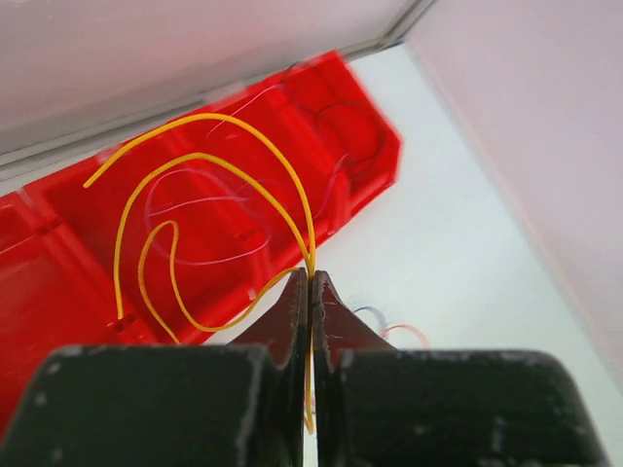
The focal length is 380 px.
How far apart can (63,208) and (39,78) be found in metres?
0.12

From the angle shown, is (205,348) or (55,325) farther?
(55,325)

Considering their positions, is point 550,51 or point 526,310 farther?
point 526,310

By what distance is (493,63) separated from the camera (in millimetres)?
597

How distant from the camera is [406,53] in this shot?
0.66 metres

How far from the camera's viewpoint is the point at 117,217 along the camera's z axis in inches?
14.37

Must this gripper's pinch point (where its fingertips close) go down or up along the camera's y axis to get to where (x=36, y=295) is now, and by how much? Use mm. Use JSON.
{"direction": "down", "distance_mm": 32}

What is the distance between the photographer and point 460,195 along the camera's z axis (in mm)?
614

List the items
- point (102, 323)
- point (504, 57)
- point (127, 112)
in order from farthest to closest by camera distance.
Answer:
point (504, 57), point (127, 112), point (102, 323)

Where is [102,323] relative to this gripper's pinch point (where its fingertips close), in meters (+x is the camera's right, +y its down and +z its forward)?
(-0.152, 0.045, 0.123)

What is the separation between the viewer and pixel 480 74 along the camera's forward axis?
617 mm

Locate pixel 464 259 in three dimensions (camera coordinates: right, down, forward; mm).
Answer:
(228, 35, 576)

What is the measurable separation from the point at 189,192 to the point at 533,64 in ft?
1.75

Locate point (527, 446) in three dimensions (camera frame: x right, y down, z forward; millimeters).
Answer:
(17, 16, 30)

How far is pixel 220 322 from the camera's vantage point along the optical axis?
0.35 meters

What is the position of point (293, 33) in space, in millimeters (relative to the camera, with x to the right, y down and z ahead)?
(-29, -271, 504)

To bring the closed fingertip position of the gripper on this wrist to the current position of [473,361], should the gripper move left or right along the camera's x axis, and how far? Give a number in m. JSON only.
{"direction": "right", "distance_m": 0.016}

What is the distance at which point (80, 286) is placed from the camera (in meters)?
0.27

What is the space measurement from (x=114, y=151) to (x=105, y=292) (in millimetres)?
114

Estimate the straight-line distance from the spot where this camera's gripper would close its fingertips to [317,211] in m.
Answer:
0.28

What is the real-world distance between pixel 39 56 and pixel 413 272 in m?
0.46

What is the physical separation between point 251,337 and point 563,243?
0.72 metres

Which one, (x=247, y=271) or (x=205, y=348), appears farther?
(x=247, y=271)

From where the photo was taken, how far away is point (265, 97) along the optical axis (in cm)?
39.1

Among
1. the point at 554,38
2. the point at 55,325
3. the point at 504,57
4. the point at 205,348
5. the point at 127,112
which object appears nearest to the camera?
the point at 205,348

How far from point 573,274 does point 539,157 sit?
0.724 ft

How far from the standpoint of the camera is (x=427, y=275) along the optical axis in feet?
1.74
